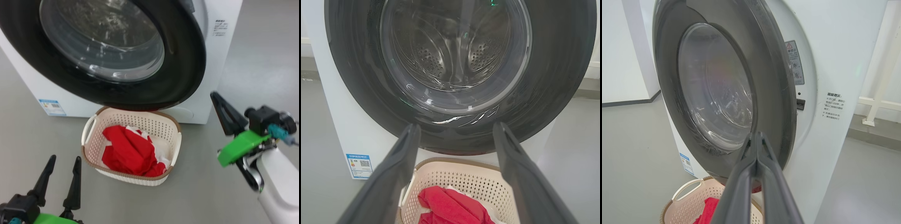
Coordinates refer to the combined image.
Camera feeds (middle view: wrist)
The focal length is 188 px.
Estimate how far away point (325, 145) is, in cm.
73.3
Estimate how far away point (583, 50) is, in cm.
32.1
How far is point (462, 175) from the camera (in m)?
0.555
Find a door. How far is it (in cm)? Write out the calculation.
Location: (556, 60)
Opposite edges: (333, 59), (590, 59)
Size in pixels = 590 − 333 = 257 px
Physical size ≈ 47.6 cm
Depth = focal length × physical size ÷ size in pixels = 188 × 47.6 ÷ 257 = 34.8 cm
